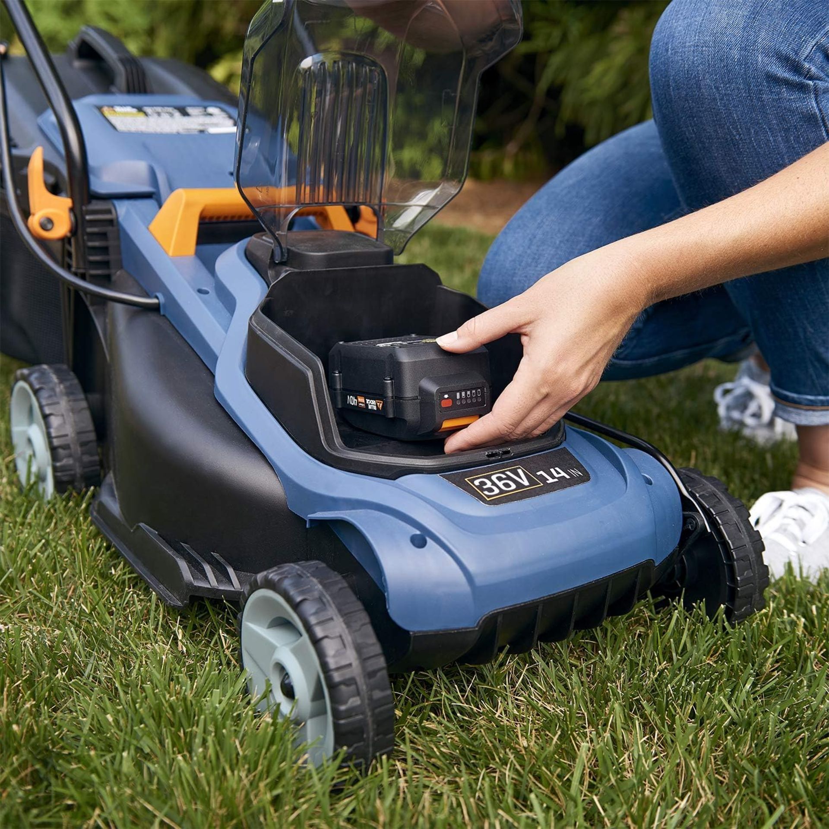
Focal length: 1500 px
Give me a length estimate for the orange lever. (Unit: metres)
~0.08 m.

What's the white sneaker at pixel (751, 406)'s width, in metres?
~0.08 m.

I'm curious how wide the orange lever is. (Unit: metres)
~0.04 m.

Looking at the picture, what's the actual width of the battery pack, in metres?
~0.08 m.

Range to the orange lever, in metres?
~1.29 m.

